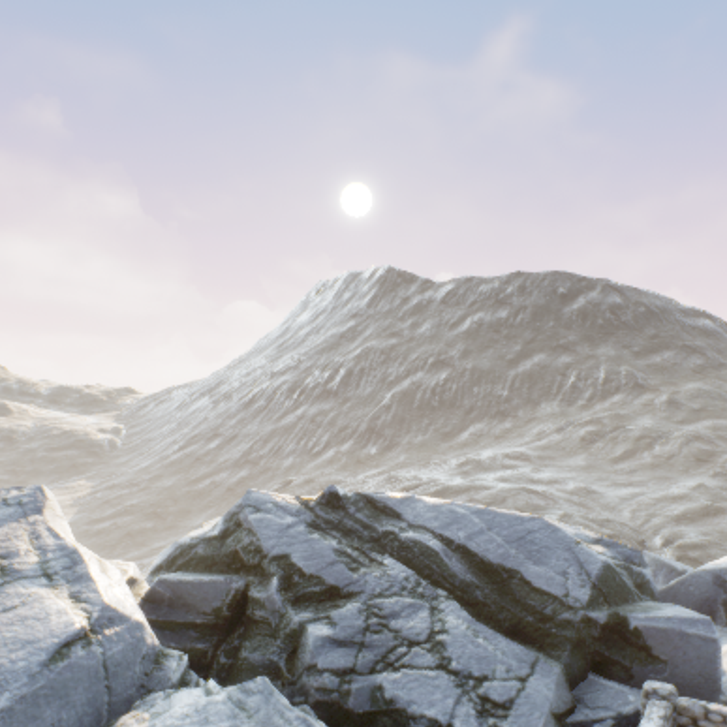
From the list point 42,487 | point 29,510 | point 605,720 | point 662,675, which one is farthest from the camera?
point 42,487

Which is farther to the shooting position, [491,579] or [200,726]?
[491,579]

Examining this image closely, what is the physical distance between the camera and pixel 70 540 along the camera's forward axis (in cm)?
1568

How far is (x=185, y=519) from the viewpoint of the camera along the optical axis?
7708 centimetres

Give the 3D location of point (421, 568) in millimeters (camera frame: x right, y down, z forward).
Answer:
(1756, 6258, 17307)

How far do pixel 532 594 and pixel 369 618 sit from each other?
497 centimetres

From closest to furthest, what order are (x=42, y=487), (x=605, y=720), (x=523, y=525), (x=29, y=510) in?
(x=605, y=720) → (x=29, y=510) → (x=42, y=487) → (x=523, y=525)

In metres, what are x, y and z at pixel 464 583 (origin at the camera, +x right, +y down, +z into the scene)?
(2.98, 6.56, 16.87)

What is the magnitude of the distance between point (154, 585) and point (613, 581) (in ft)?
45.6

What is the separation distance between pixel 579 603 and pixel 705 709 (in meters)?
3.91

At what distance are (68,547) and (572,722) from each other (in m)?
13.3

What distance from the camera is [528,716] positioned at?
40.6 ft

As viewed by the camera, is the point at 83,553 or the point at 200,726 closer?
the point at 200,726

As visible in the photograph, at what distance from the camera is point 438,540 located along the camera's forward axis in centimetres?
1796

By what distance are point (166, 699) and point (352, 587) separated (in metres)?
5.64

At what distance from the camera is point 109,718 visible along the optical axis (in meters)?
11.3

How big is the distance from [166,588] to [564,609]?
1135 cm

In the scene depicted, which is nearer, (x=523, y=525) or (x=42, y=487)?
(x=42, y=487)

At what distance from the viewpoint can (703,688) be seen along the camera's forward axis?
1489 cm

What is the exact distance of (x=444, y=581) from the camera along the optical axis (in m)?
16.9

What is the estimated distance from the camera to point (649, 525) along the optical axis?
41545 millimetres

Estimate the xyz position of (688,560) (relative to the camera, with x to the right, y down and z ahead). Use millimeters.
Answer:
(19565, 12143, 34535)

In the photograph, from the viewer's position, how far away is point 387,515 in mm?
19104
